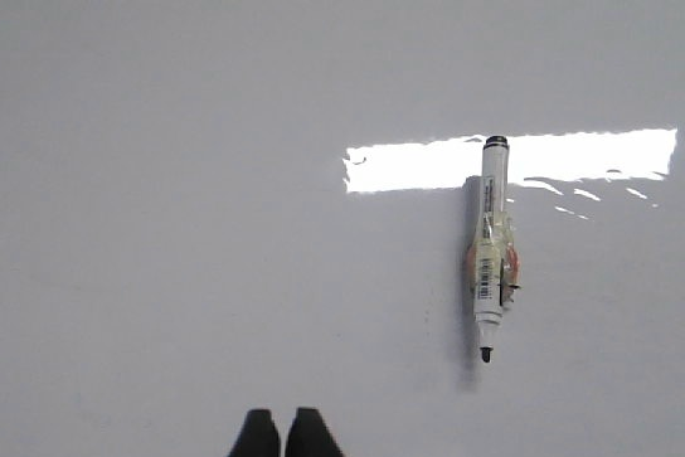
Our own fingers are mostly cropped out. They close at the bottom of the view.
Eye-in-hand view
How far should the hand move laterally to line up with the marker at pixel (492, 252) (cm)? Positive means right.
12.0
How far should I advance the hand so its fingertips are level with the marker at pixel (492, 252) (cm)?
23.0
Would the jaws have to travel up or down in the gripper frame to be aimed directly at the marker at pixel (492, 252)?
down
